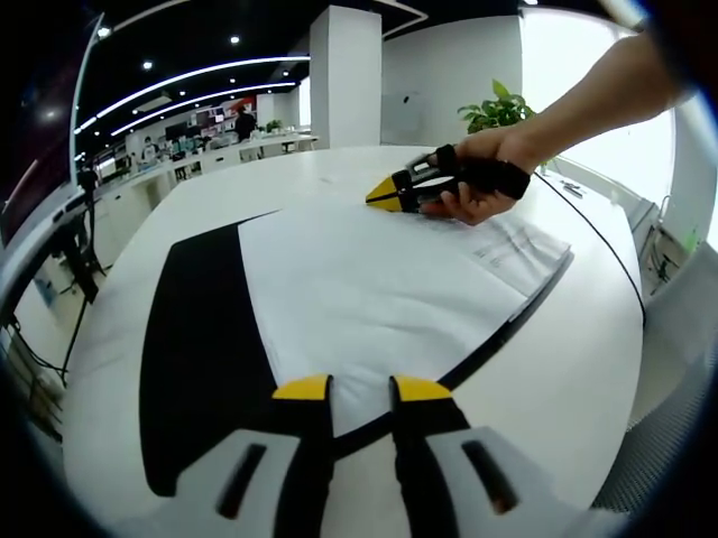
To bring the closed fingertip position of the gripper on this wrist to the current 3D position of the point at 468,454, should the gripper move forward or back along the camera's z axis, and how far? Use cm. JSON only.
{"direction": "back", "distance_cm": 6.6}

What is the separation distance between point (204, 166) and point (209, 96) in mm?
5339

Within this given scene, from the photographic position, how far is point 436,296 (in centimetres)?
17.2

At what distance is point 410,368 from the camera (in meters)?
0.13

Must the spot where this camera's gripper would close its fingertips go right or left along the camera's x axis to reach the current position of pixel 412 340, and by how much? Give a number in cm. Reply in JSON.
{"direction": "right", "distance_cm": 2.9}

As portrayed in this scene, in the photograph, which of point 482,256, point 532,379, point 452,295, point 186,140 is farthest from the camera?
point 186,140

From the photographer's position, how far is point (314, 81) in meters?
2.30

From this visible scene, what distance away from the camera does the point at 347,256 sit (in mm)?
221

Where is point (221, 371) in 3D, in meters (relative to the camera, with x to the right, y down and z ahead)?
(-0.090, 0.066, 0.121)

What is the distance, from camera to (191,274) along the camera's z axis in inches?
8.09

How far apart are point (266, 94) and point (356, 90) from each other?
4761mm

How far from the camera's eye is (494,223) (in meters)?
0.28

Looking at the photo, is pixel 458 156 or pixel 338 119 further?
pixel 338 119

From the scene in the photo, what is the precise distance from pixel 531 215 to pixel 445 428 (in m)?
0.43

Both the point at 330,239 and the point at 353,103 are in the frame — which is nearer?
the point at 330,239

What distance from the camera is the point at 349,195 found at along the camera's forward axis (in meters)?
0.35

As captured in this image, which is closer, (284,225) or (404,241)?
(404,241)

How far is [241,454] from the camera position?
0.148 ft

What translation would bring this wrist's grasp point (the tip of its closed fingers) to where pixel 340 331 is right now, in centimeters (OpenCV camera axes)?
(-1.7, -1.8, 3.5)

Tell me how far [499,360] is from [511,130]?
0.23 metres

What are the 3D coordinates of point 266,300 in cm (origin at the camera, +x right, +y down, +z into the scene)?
(-7.5, 2.5, 17.5)

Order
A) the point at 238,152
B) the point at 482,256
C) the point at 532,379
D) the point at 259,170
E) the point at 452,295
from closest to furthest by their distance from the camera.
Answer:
the point at 532,379 → the point at 452,295 → the point at 482,256 → the point at 259,170 → the point at 238,152

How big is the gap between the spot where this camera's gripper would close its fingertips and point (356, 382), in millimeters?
9

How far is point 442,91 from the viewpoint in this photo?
89.04 inches

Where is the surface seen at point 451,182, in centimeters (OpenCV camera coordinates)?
(10.5, -10.1, 24.9)

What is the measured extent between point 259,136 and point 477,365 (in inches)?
132.24

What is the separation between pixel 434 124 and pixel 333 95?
1347 mm
